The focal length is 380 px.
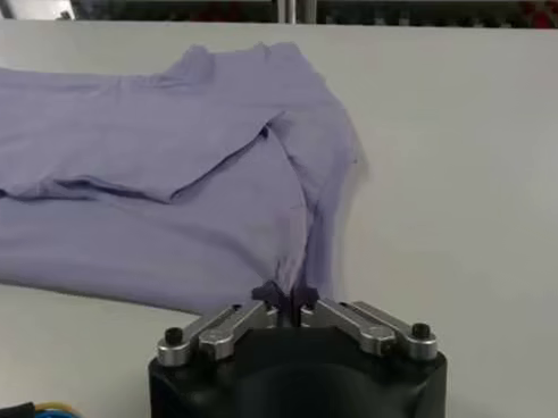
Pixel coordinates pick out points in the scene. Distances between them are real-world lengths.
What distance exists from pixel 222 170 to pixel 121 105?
0.183 m

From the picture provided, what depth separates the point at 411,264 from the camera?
26.0 centimetres

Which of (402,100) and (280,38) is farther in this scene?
(280,38)

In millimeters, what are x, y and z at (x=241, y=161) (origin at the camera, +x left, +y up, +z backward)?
(33, 41, -329)

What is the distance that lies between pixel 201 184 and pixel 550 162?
0.302m

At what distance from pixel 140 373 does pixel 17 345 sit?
0.084 metres

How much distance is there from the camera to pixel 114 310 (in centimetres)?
24.2

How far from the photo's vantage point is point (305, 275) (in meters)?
0.262

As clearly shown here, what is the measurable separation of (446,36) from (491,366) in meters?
0.475

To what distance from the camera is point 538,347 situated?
215 mm

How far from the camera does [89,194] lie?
12.06 inches

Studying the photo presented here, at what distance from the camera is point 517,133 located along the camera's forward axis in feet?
1.191

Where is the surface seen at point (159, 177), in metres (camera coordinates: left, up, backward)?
(0.100, 0.026, -0.316)

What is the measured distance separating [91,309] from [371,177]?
0.237 meters

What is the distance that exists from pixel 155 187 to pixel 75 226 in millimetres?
66

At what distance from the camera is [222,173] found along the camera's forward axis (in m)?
0.320

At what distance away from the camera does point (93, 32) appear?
61.4 centimetres

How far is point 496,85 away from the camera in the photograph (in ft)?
1.406

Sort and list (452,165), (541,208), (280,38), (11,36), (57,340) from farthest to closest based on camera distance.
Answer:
(11,36)
(280,38)
(452,165)
(541,208)
(57,340)

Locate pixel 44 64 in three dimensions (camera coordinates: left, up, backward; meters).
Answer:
(0.335, 0.207, -0.534)

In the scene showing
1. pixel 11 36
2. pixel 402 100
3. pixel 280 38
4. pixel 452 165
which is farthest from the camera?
pixel 11 36

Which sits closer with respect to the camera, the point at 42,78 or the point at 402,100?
the point at 402,100

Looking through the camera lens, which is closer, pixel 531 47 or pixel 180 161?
pixel 180 161
